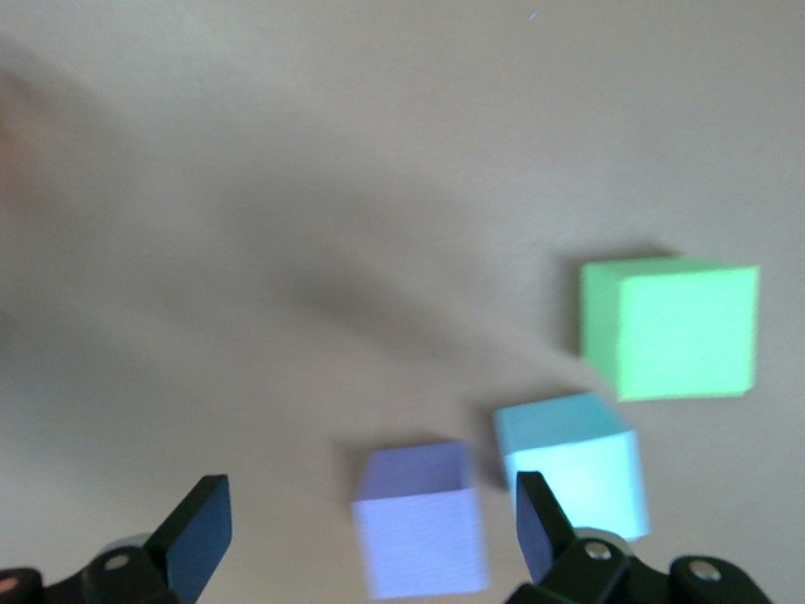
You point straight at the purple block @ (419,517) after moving 1.9 cm to the right and 6.5 cm down.
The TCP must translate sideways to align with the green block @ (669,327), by 13.6 cm to the right.
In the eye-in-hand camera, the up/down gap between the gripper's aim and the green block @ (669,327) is 4.1 cm up.
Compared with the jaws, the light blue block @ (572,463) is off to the right.
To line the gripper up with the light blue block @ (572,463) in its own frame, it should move 9.7 cm to the right and 3.2 cm down.
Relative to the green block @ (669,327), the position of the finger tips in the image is lower.
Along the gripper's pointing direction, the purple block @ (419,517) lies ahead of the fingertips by 8.8 cm.
